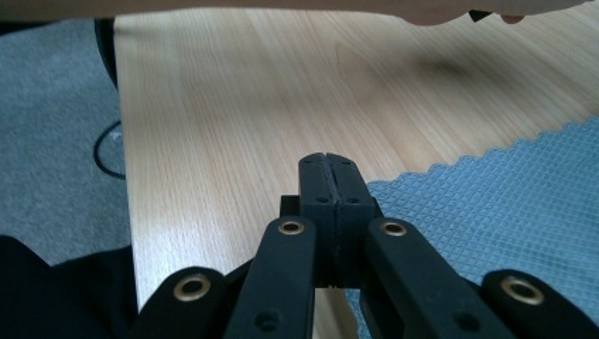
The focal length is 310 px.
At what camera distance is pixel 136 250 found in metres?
0.13

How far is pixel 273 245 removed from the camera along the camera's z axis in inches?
2.46

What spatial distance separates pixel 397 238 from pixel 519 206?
112 millimetres

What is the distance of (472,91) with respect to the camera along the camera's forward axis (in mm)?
184

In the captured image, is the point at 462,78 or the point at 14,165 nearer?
the point at 462,78

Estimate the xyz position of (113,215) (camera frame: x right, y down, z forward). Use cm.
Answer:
(-46.7, 11.6, 76.9)

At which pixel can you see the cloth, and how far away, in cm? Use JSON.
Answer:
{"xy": [496, 191], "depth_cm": 14.6}

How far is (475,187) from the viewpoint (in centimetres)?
14.7

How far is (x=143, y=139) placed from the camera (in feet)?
0.52

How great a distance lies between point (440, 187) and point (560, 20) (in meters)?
0.19

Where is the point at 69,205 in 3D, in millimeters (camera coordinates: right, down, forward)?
(-590, 94, 785)

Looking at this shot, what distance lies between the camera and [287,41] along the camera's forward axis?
206 mm

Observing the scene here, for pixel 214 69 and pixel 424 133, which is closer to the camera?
pixel 424 133

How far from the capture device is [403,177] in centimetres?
14.9

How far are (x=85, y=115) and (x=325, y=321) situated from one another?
3.606 ft

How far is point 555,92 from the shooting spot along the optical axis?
0.608 feet

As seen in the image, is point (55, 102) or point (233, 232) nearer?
point (233, 232)

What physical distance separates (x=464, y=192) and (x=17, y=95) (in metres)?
1.34
